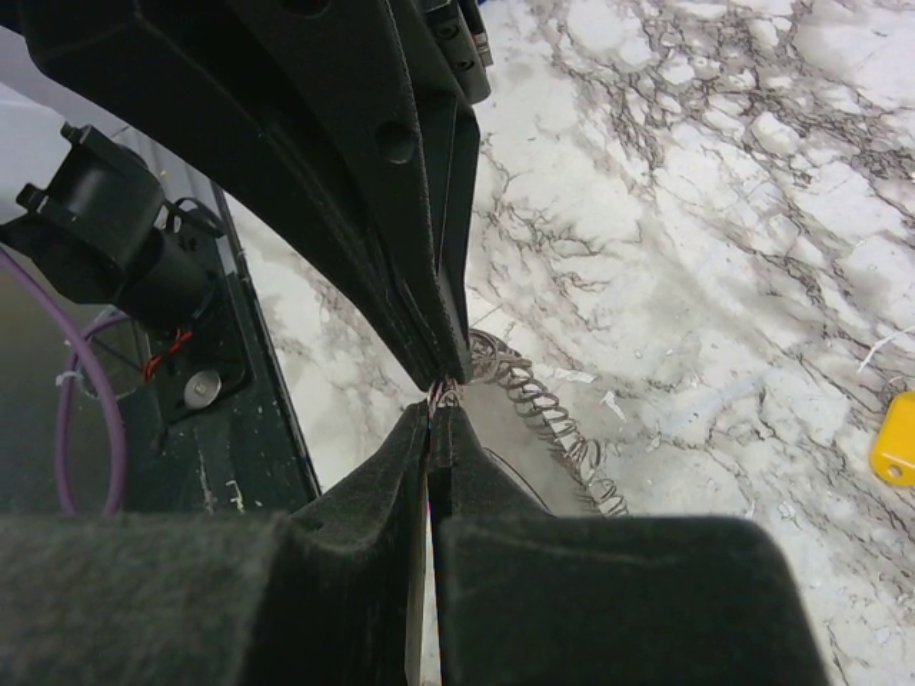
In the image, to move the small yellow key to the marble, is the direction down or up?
Up
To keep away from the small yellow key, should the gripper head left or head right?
Left
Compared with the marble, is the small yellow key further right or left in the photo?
Right
